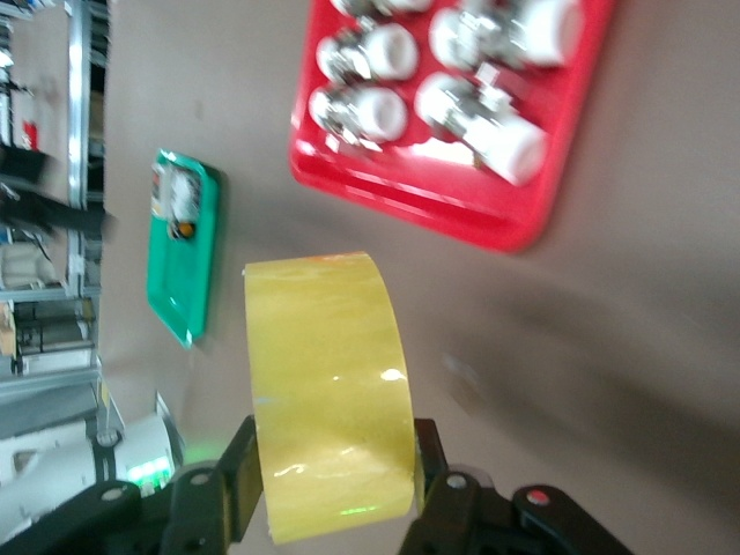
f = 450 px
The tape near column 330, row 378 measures 4.6 cm across.
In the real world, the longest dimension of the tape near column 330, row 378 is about 9.2 cm.
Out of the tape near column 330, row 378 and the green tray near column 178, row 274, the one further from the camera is the green tray.
